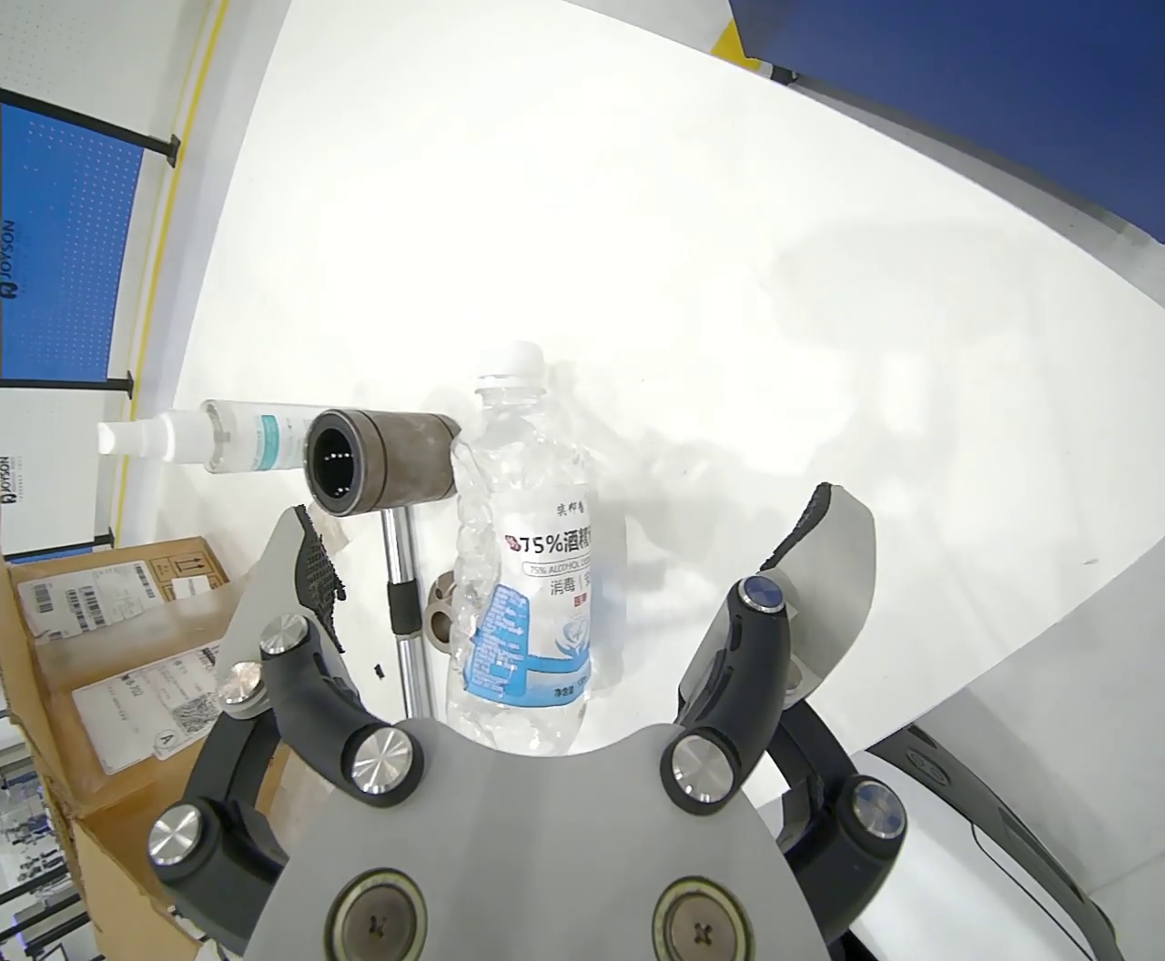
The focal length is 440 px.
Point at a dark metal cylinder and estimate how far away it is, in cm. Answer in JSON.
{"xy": [366, 461], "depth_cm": 19.9}
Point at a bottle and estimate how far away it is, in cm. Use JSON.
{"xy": [224, 435], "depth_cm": 21.9}
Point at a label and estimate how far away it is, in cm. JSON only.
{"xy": [66, 605], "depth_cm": 34.9}
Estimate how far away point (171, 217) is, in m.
2.066
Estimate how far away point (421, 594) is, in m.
0.282
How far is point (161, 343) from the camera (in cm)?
225.5
